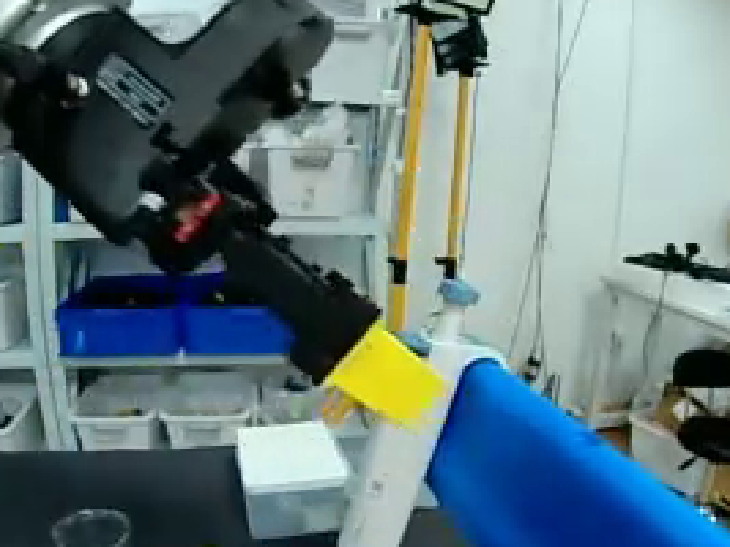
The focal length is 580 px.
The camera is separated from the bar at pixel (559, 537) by 0.17 m.
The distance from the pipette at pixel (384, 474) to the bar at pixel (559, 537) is 0.11 m.
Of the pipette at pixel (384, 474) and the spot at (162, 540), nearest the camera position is the pipette at pixel (384, 474).
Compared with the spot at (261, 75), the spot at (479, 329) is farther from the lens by 2.39 m.
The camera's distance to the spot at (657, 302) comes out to 2.00 m.
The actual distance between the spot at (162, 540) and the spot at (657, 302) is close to 1.99 m.
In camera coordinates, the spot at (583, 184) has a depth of 2.59 m.
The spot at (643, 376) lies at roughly 2.58 m from the camera.
